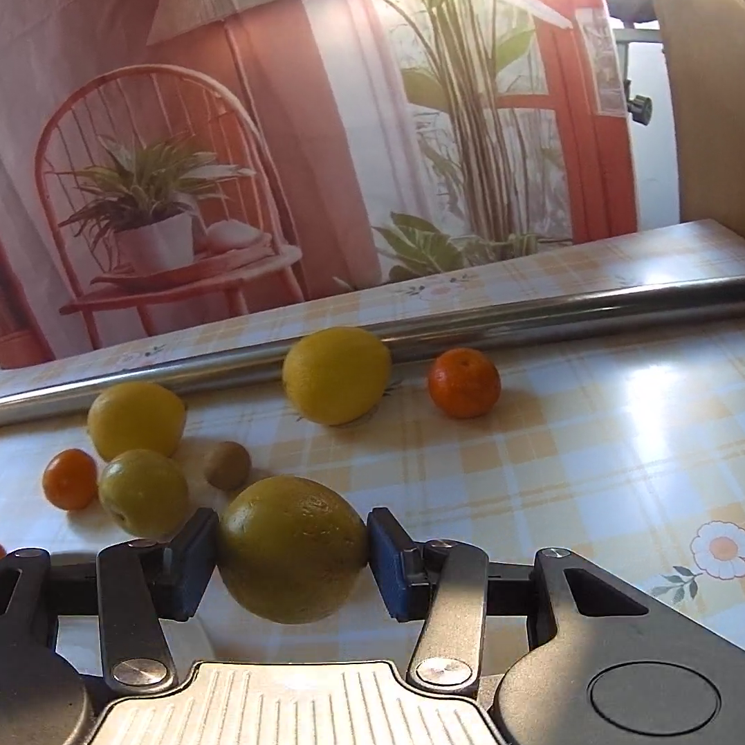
### To move the view from the small yellow-green round fruit at pixel (138, 413) over to the lemon at pixel (337, 369), should the frame pan left or right?
Right.

### Suppose the picture is reflected across a vertical line. Would the small yellow-green round fruit at pixel (138, 413) then sit to the right or left of the lemon at pixel (337, 369)?
Right.

